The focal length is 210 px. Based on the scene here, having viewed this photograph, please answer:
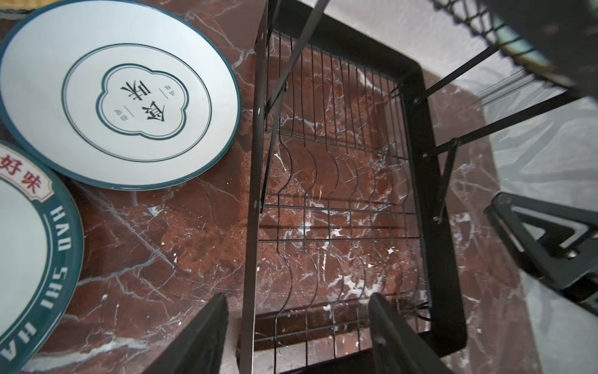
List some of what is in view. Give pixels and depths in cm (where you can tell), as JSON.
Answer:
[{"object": "white emblem plate", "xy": [139, 93], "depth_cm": 23.5}, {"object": "teal-rimmed lettered plate", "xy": [32, 252]}]

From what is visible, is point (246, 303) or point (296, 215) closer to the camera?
point (246, 303)

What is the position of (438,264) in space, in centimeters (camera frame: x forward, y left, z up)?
(30.9, -20.8, -10.8)

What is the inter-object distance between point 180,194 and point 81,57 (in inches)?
6.50

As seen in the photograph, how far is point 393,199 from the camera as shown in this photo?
366 mm

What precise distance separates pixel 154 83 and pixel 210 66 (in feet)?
0.221

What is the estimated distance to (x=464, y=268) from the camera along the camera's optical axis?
1.341 ft

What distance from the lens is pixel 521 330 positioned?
0.442 metres

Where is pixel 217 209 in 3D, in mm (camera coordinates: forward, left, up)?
(244, 94, -26)

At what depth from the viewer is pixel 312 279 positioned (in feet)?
0.894

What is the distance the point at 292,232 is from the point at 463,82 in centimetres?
65.3

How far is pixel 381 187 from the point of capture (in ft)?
1.183

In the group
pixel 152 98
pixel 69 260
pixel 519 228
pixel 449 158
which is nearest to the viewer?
pixel 69 260

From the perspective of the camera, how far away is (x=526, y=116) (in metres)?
0.234

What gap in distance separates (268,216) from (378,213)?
0.613 ft

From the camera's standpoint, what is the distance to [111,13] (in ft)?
0.748

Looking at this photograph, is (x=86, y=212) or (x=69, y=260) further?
(x=86, y=212)

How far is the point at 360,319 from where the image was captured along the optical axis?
11.39 inches
